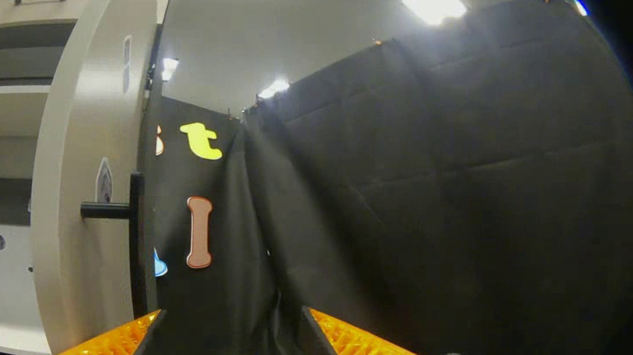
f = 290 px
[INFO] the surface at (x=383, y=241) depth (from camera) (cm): 86.8
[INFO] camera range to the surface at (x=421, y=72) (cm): 85.6
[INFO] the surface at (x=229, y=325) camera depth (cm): 88.2
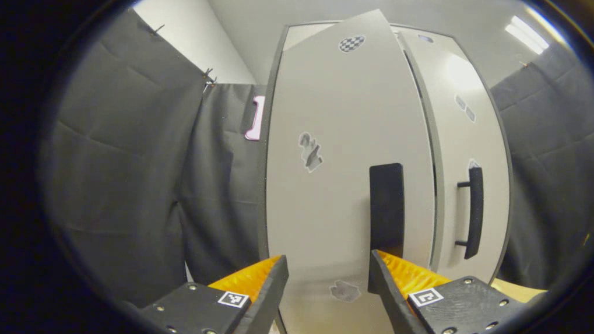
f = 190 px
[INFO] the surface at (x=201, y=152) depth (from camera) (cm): 92.7
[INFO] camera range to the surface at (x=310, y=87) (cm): 29.8
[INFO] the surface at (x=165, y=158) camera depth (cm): 77.8
